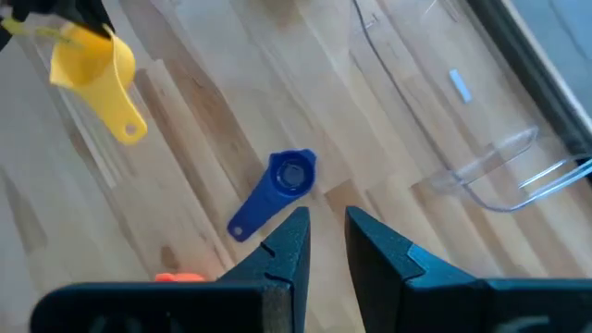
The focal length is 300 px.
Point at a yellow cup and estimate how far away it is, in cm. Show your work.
Pixel: (93, 61)
Edge pixels: (86, 102), (130, 51)
Span in pixels = √((130 − 86)² + (102 − 51)²) = 67 px
Actual span ≈ 6.8 cm
Distance = focal length × actual span ÷ span in pixels = 300 × 6.8 ÷ 67 = 30.4 cm
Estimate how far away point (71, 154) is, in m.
0.368
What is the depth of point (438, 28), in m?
0.368
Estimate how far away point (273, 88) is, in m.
0.368
